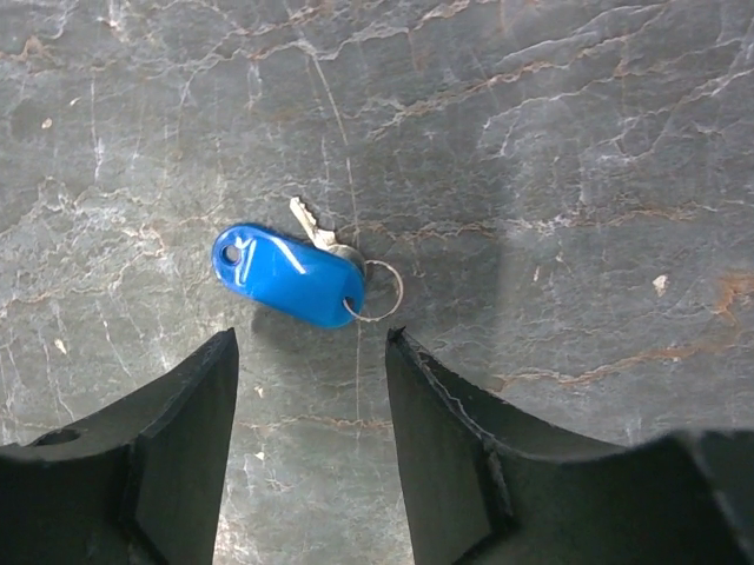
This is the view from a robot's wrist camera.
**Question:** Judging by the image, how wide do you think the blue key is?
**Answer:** 22 millimetres.

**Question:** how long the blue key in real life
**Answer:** 49 millimetres.

